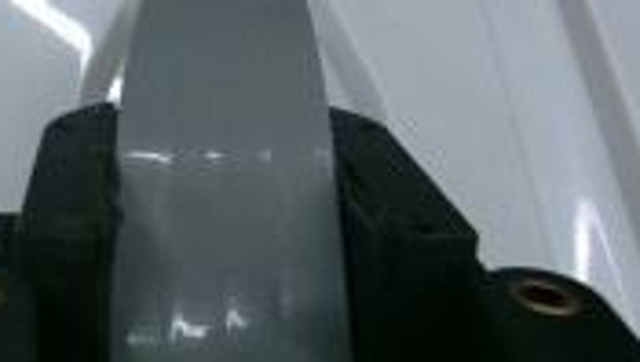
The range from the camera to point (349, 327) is 8.7 centimeters.
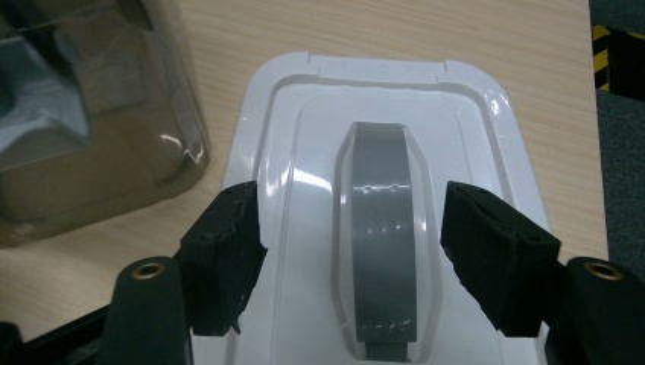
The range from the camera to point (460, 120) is 20.9 centimeters.
